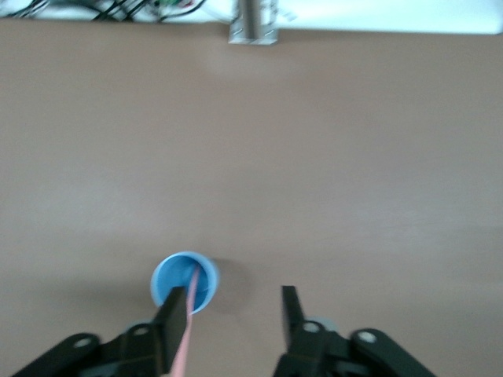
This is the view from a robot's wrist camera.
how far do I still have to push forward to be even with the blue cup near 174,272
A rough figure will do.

around 27 cm

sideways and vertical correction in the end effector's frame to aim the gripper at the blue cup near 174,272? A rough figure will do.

left: 10 cm, then down: 9 cm

